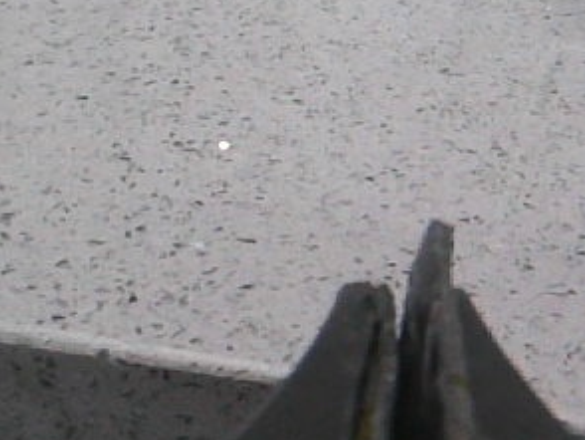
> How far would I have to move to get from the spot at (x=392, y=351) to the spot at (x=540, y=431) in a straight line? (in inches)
Close to 1.2 in.
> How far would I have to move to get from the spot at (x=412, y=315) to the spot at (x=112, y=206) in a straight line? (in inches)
Close to 4.4 in.
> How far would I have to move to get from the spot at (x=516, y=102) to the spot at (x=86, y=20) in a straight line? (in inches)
Close to 4.9 in.
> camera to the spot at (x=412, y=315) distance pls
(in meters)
0.122 m, roughly.
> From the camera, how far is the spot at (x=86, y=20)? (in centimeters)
It's 28.4 cm away.
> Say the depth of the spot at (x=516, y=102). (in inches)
I'd estimate 10.7 in.
